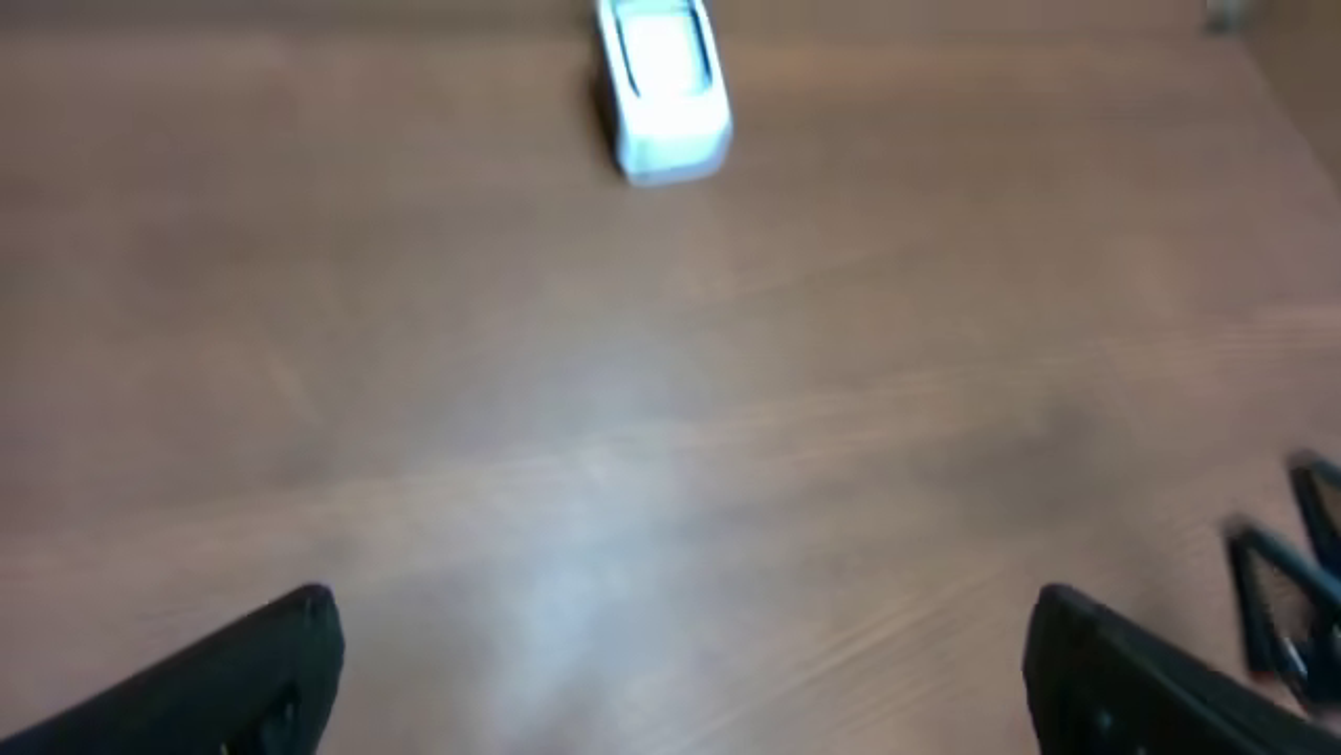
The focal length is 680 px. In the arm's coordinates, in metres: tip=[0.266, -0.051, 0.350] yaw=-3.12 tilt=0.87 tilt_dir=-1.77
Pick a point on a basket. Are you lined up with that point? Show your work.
Basket: pixel (1310, 600)
Where the gripper would land if lowered straight down: (522, 646)
Error right in the picture ≈ 0.368 m
Error up in the picture ≈ 0.022 m
Picture right, in the arm's axes = (cos(yaw), sin(yaw)) = (cos(-3.12), sin(-3.12)) = (-1.000, -0.022)
Picture up, in the arm's axes = (-sin(yaw), cos(yaw)) = (0.022, -1.000)
Move = error right × picture right + error up × picture up = 0.368 × (-1.000, -0.022) + 0.022 × (0.022, -1.000) = (-0.368, -0.030) m
New position = tip + move = (0.266, -0.051) + (-0.368, -0.030) = (-0.102, -0.081) m
Length of the move = √((-0.368)² + (-0.030)²) = 0.369 m
Lined up (within 0.02 m)? 0.369 ≥ 0.02, so no
